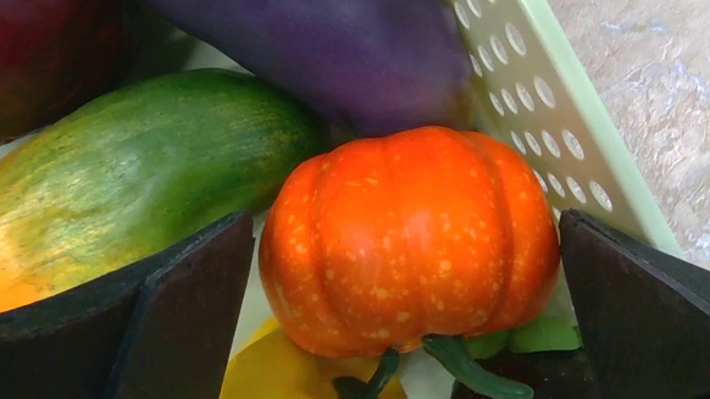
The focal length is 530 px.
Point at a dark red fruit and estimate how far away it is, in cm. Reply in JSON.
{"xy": [12, 43], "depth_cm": 13.3}
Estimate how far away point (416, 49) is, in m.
0.148
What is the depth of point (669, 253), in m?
0.118
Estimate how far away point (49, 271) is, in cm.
13.9
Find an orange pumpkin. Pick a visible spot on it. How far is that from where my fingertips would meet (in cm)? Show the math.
Where the fingertips would meet: pixel (405, 235), depth ≈ 14.8 cm
Orange pumpkin: pixel (411, 247), depth ≈ 11.5 cm
Forward = object depth - fingertip depth = 11.5 - 14.8 = -3.3 cm
Right of the fingertips ≈ 0.2 cm
Down from the fingertips ≈ -0.3 cm
Straight-line distance = √(forward² + right² + down²) = √((-3.3)² + 0.2² + (-0.3)²) = 3.3 cm
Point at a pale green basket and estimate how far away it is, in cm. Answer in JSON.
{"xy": [541, 106], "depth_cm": 13.9}
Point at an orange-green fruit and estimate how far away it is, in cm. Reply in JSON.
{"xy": [177, 151], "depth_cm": 14.4}
